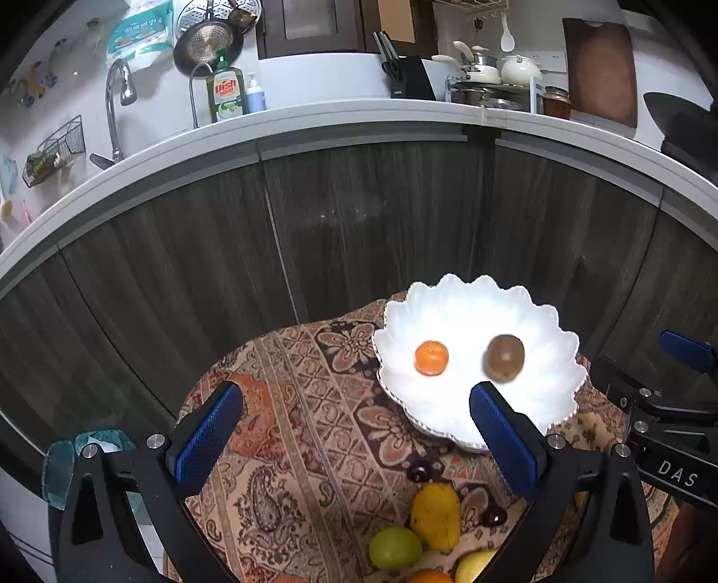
Q1. camera to the spot at pixel (165,298) distance pls
A1. 40.2 cm

Q2. How far back from the lens is the spot at pixel (179,148)?
A2. 27.4 cm

Q3. Camera distance of the spot at pixel (393,376)?
A3. 31.4 cm

